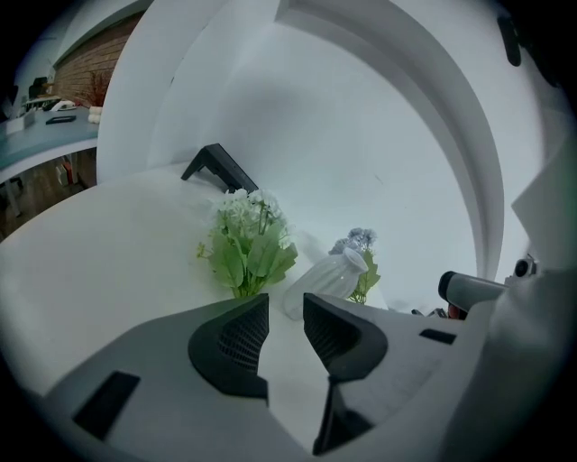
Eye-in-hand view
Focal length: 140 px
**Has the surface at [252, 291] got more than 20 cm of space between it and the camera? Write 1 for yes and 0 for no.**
0

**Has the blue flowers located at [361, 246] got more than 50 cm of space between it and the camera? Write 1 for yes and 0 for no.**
0

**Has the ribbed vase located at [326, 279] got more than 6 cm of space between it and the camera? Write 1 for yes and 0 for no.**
1

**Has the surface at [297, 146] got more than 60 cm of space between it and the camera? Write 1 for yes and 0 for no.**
0

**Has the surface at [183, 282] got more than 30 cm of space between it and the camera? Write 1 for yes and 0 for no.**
0

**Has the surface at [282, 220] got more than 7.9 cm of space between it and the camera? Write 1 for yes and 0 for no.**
1

